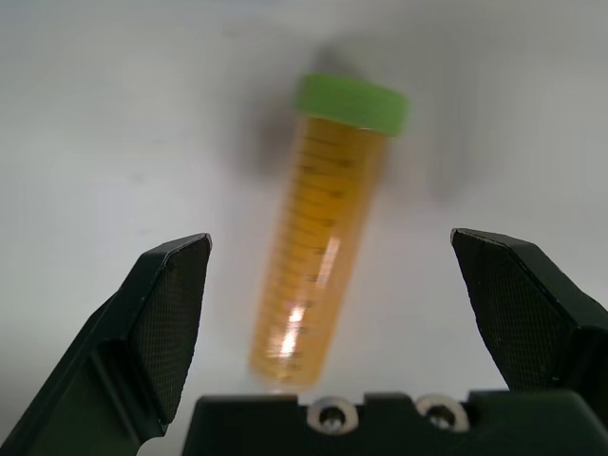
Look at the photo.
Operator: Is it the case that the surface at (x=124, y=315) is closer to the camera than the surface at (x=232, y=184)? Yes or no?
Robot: Yes
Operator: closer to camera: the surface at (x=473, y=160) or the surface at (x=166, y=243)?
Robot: The surface at (x=166, y=243)
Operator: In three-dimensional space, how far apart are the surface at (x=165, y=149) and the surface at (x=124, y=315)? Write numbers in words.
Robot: Ten centimetres
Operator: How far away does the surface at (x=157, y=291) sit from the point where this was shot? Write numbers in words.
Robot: Seven centimetres
